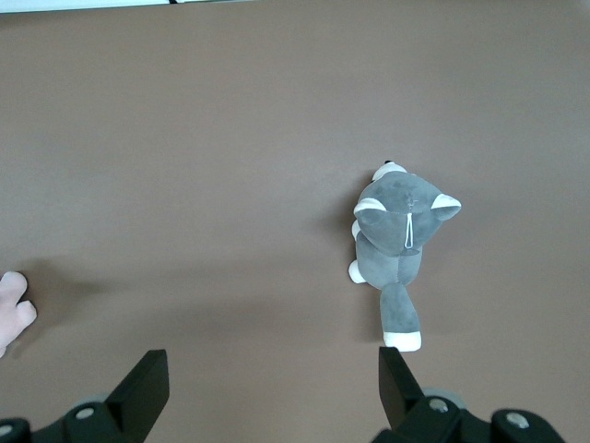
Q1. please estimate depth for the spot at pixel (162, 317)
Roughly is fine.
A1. roughly 0.61 metres

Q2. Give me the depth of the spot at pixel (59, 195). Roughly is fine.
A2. roughly 0.60 metres

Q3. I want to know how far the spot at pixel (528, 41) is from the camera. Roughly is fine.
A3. roughly 0.60 metres

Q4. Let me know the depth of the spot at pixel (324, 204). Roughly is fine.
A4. roughly 0.61 metres

